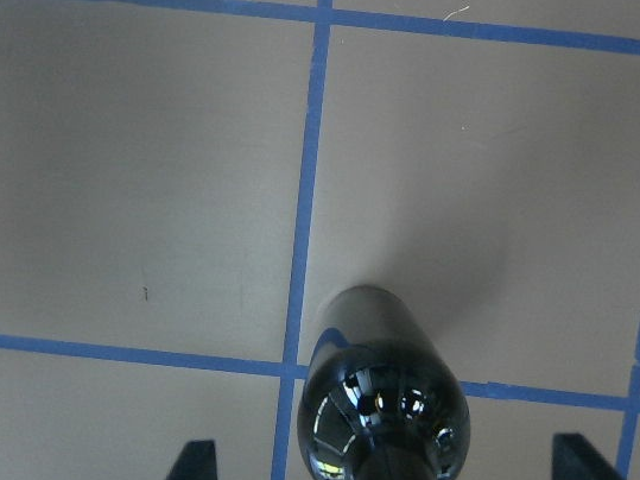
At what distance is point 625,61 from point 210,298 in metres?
0.317

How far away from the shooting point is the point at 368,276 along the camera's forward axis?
37.3cm

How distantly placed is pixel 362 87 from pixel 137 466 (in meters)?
0.308

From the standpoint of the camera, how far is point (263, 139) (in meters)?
0.368

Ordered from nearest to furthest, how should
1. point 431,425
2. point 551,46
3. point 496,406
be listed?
point 431,425, point 551,46, point 496,406

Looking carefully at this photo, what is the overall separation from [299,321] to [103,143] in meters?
0.178

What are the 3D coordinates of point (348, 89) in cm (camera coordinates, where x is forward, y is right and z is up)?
(36.1, 1.9, 9.9)

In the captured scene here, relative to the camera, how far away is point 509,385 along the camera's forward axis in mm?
374

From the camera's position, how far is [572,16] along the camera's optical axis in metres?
0.348

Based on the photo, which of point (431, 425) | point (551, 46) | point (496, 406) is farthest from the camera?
point (496, 406)

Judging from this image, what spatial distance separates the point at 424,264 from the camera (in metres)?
0.370

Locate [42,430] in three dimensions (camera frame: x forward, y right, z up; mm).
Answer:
(397, -198, -136)

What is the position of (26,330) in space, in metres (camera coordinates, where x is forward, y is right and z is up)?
(0.391, -0.204, -0.063)

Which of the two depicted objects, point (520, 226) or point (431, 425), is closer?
point (431, 425)

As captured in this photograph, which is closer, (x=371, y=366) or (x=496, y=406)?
(x=371, y=366)

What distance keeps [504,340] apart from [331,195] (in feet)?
0.506

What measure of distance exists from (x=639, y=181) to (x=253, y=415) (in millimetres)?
307

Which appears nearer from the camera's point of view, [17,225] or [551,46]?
[551,46]

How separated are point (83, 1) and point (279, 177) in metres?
0.171

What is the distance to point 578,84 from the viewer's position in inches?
13.85

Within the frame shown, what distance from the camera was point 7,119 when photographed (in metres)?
0.377

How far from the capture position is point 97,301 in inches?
15.18

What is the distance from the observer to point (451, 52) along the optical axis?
35.5 cm
